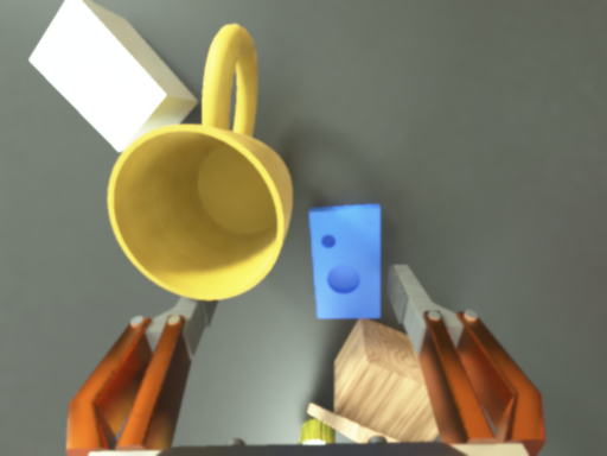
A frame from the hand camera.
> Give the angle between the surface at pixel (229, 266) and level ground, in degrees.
86
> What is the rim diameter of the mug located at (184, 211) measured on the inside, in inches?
2.7
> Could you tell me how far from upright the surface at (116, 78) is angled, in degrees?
90
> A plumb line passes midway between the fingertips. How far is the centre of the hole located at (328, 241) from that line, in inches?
0.8
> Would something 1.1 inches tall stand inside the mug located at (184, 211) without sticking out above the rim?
Yes.
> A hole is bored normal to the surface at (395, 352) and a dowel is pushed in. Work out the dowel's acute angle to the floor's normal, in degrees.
90
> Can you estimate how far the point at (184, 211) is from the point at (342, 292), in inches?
4.2
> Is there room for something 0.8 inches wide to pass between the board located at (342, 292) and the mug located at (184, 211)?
No.
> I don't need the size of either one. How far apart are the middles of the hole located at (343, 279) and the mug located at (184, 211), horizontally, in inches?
3.2
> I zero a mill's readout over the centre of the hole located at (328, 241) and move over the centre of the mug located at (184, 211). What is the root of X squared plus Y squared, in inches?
2.3
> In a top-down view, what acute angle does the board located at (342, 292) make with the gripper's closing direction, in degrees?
86
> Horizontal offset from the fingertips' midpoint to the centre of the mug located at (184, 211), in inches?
2.3
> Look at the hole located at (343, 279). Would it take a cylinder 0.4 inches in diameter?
Yes.
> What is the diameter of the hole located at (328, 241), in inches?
0.3
